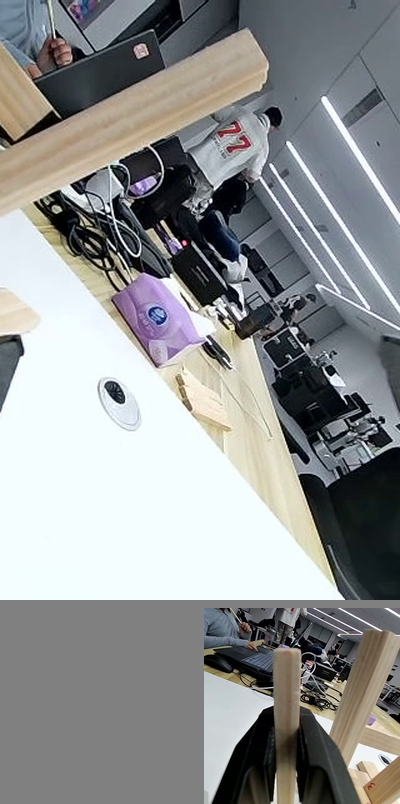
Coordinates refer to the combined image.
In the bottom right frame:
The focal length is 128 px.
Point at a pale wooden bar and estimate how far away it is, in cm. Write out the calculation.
Position in the image: (287, 681)
Edges: (274, 725), (298, 726)
Apparent span = √((298 - 274)² + (726 - 725)²) = 24 px
Actual span ≈ 1.2 cm
Distance = focal length · actual span / apparent span = 128 · 1.2 / 24 = 6.4 cm
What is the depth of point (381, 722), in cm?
76.8
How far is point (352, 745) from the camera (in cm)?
14.0
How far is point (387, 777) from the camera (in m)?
0.20
